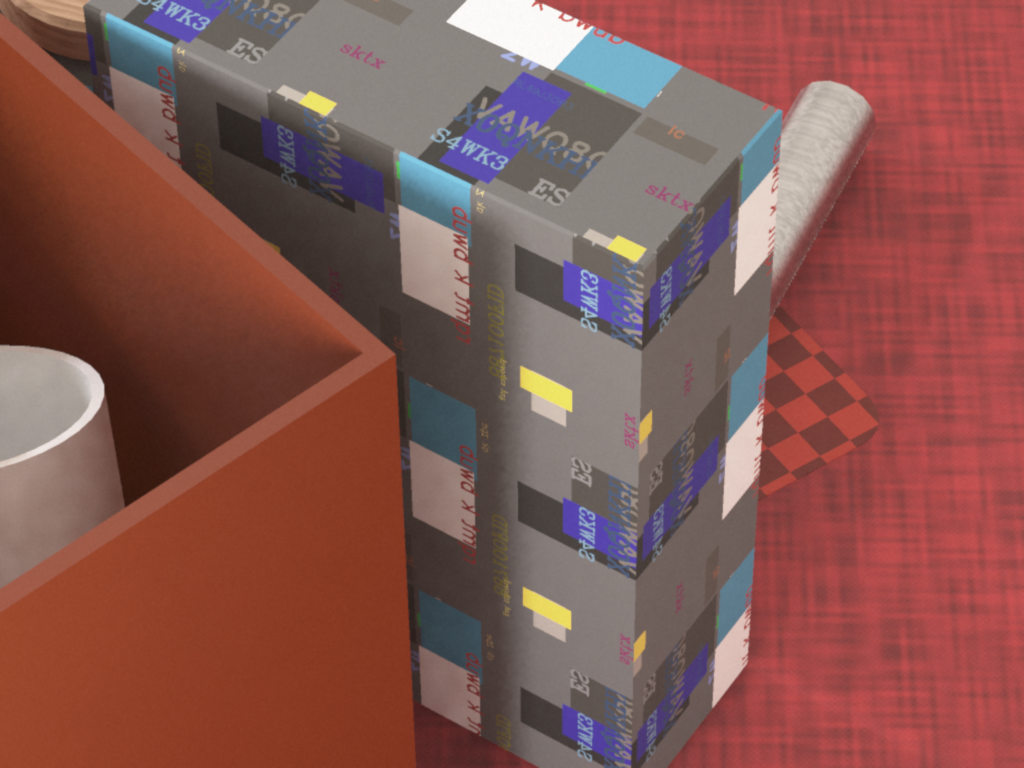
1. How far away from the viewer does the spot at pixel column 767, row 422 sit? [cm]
110.7 cm
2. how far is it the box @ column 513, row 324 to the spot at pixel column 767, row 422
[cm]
22.9 cm
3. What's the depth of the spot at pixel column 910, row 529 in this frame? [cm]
108.0 cm
